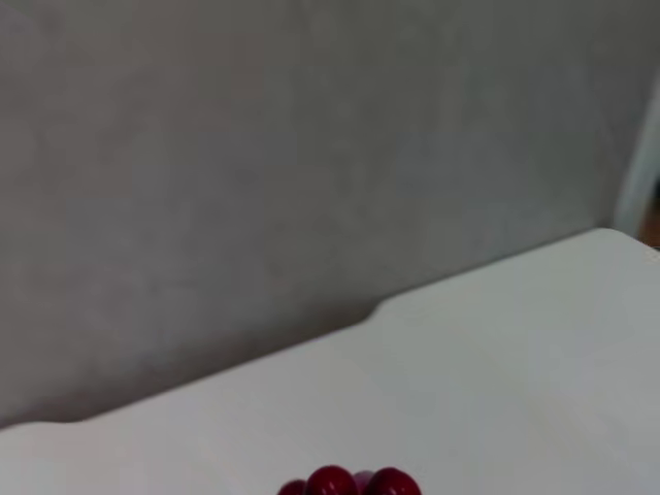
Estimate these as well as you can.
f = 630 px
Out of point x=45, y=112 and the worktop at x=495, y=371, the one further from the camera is the worktop at x=495, y=371.
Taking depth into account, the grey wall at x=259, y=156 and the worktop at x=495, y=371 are 33.0 cm apart.
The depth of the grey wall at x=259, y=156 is 57.4 cm.
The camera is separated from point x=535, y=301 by 76.6 cm.
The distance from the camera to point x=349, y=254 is 68.9 cm.
